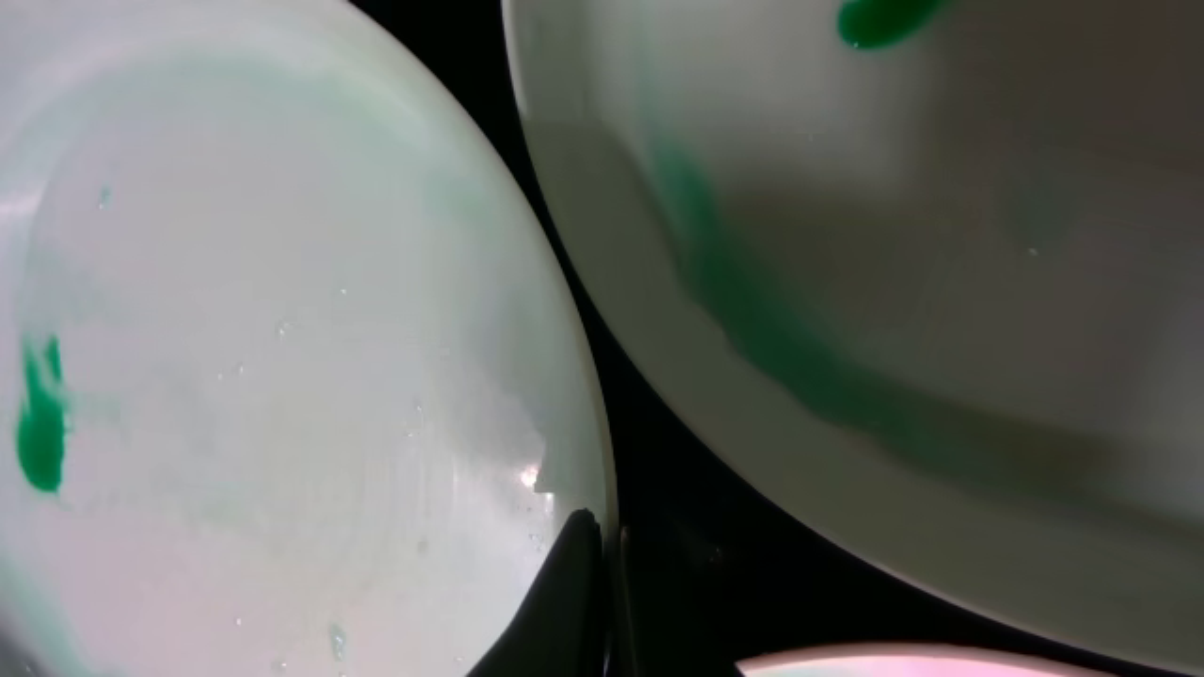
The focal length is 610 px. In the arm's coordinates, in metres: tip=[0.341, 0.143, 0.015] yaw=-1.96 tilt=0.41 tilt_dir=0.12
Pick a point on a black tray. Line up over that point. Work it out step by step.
Black tray: pixel (755, 583)
Spot straight below the gripper: (613, 524)
Offset right in the picture ≈ 0.025 m
Offset up in the picture ≈ -0.009 m
Picture right, in the arm's axes = (cos(yaw), sin(yaw)) = (cos(-1.96), sin(-1.96)) = (-0.379, -0.925)
Picture up, in the arm's axes = (-sin(yaw), cos(yaw)) = (0.925, -0.379)
Move = offset right · picture right + offset up · picture up = 0.025 · (-0.379, -0.925) + (-0.009) · (0.925, -0.379) = (-0.018, -0.020) m
Goal = tip + move = (0.341, 0.143) + (-0.018, -0.020) = (0.323, 0.123) m
Distance to move = √((-0.018)² + (-0.020)²) = 0.027 m
Already lined up (within 0.02 m)? 0.027 ≥ 0.02, so no
